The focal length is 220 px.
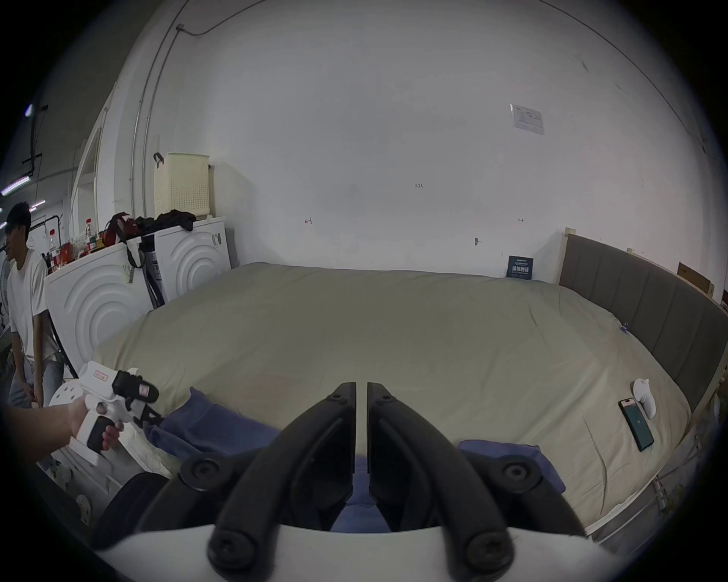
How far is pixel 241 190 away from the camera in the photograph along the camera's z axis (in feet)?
4.04

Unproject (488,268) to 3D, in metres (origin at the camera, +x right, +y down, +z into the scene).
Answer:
(0.723, -0.137, 1.120)

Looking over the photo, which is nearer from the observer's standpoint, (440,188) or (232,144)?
(440,188)

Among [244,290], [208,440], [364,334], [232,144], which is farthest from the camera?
[232,144]

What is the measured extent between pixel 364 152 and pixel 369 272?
2.192 ft

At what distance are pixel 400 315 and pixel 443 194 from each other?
764 millimetres

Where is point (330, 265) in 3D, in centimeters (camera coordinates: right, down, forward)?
(-21.0, -16.0, 130.3)

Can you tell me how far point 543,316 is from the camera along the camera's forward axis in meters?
0.60

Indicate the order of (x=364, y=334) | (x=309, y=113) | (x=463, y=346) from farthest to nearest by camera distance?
(x=309, y=113)
(x=364, y=334)
(x=463, y=346)

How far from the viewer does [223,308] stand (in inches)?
27.59

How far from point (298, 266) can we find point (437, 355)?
0.99 metres

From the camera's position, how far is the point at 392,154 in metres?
1.00

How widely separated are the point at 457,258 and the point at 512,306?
0.51m

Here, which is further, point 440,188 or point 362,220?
point 362,220

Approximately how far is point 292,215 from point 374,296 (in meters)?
0.81

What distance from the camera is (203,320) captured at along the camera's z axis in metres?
0.61

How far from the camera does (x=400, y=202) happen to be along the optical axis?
1.09 metres

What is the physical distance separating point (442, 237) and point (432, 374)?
890 millimetres

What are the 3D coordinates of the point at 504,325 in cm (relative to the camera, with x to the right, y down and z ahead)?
(44.3, 10.8, 58.2)

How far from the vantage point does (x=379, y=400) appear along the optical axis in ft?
0.28

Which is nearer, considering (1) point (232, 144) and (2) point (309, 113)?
(2) point (309, 113)

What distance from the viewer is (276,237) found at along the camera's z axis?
130.8 cm

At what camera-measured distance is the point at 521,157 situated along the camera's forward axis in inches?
33.12
